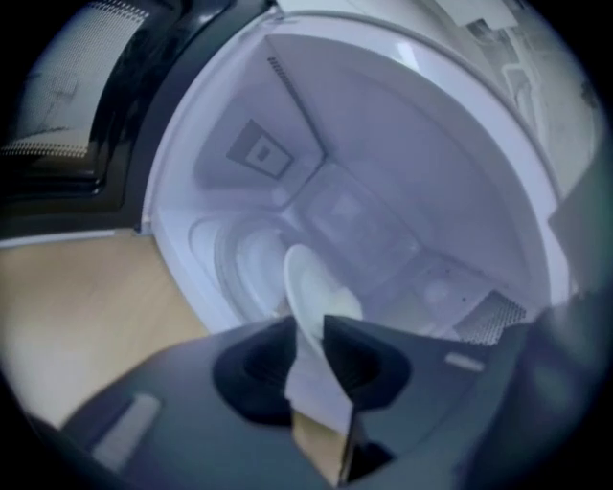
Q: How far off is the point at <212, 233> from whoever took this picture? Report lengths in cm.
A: 13.6
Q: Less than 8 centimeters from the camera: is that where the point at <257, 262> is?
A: no
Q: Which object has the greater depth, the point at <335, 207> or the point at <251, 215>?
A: point at <335, 207>
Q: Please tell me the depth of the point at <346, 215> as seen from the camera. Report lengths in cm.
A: 28.2
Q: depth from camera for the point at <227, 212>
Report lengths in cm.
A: 17.5
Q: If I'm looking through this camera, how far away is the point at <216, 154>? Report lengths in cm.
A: 11.4
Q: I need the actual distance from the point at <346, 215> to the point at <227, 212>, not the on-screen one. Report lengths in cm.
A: 21.2
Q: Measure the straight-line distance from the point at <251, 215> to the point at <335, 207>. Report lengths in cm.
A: 16.5
